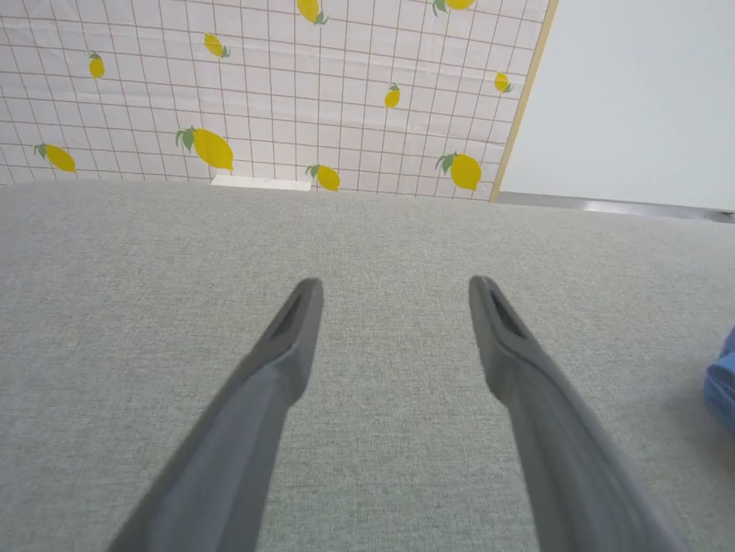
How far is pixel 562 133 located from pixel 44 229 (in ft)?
3.749

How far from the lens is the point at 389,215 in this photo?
14.08 inches

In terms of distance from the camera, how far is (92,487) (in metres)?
0.153

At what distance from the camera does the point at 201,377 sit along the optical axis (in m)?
0.194

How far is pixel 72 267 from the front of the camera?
254 millimetres

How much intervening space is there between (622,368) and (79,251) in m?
0.372

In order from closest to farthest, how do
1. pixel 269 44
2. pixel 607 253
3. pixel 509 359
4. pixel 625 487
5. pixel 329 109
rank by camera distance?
pixel 625 487, pixel 509 359, pixel 607 253, pixel 269 44, pixel 329 109

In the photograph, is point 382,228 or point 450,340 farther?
point 382,228

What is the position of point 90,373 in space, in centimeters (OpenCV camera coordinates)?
(-14.0, 4.9, 19.1)

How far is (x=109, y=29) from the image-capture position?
2.221 feet

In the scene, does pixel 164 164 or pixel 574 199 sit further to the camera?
pixel 574 199

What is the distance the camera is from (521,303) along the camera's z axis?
25.8cm

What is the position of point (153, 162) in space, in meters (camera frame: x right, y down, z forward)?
(-0.485, -0.257, 0.848)

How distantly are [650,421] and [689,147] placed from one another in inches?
51.46

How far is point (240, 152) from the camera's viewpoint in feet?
2.772

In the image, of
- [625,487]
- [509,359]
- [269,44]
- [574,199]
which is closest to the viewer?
[625,487]

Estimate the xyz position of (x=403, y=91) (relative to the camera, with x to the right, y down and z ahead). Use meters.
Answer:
(0.079, -0.396, 0.783)

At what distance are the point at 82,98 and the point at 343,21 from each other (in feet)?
1.821

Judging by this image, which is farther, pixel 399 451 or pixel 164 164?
pixel 164 164

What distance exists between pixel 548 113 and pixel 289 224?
94.6 cm

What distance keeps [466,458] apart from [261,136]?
81.2 centimetres

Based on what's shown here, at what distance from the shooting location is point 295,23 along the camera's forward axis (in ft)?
2.270

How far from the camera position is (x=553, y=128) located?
1.004m
